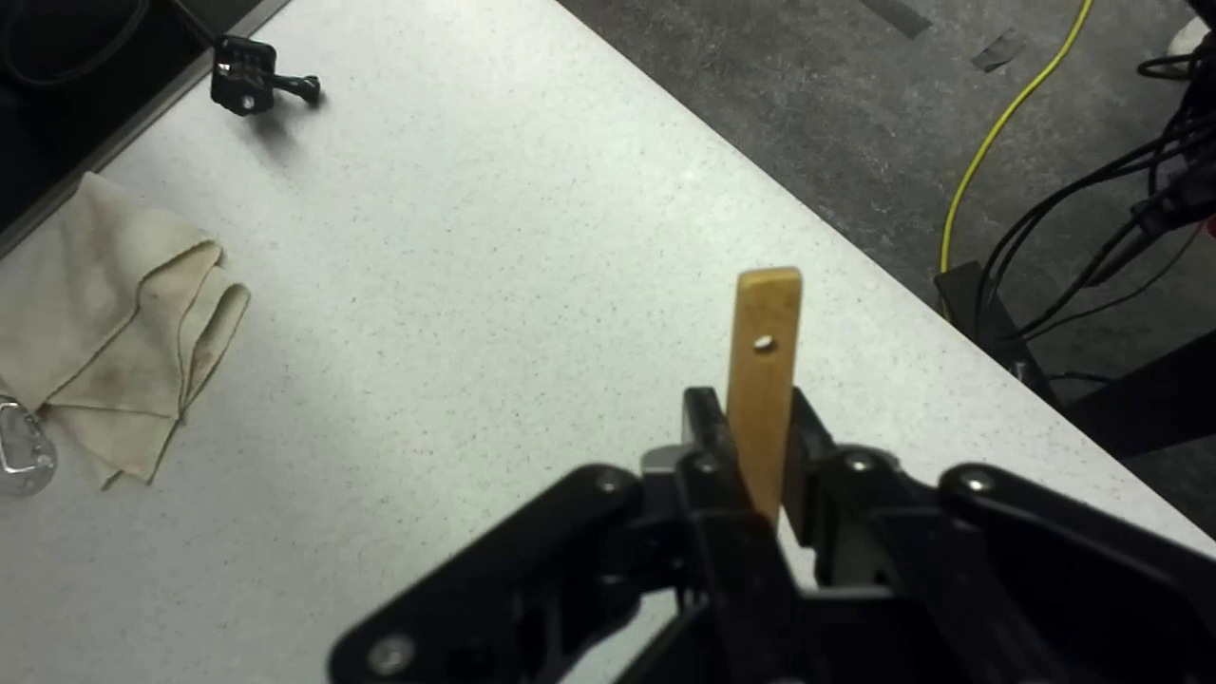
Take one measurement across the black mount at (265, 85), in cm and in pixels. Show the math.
True span ≈ 4.4 cm
Edge pixels: (263, 110), (269, 44)
Span in pixels = √((269 - 263)² + (110 - 44)²) = 66 px
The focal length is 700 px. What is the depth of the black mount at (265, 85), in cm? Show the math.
Depth = focal length × true span / span in pixels = 700 × 4.4 / 66 = 46.7 cm
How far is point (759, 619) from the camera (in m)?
0.08
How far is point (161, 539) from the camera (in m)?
0.40
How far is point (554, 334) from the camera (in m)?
0.38
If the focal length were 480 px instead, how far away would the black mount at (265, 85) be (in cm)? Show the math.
Depth = focal length × true span / span in pixels = 480 × 4.4 / 66 = 32.0 cm
